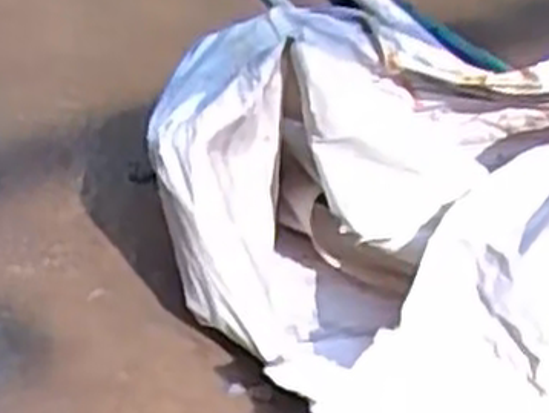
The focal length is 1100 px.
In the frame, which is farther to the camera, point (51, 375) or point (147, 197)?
point (147, 197)

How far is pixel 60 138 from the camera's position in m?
1.136

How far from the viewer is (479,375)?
74.4cm

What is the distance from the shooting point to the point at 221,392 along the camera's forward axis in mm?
823

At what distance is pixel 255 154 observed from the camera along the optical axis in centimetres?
82.5

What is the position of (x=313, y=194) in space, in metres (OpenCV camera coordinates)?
(0.032, -0.010, 0.901)

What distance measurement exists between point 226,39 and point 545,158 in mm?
270

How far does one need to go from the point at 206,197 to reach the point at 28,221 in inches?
10.14

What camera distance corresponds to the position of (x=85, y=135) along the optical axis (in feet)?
3.641

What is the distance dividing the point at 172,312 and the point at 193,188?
152 mm

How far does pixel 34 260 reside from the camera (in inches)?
37.25

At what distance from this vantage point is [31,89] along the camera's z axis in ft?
4.165

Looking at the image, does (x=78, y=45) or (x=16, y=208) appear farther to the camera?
(x=78, y=45)

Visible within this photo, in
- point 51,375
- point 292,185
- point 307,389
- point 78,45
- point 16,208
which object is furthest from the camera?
point 78,45

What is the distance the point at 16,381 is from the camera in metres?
0.812

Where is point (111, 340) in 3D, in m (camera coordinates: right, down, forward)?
(-0.129, 0.106, 0.872)

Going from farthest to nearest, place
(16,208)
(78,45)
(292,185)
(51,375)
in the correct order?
(78,45) → (16,208) → (292,185) → (51,375)

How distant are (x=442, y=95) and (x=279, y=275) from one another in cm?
21.3

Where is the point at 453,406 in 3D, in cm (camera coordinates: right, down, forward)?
(12.1, 13.6, 73.9)

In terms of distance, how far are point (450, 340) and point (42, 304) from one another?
0.342m

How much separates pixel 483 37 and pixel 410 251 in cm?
73.9

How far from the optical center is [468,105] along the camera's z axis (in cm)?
87.8
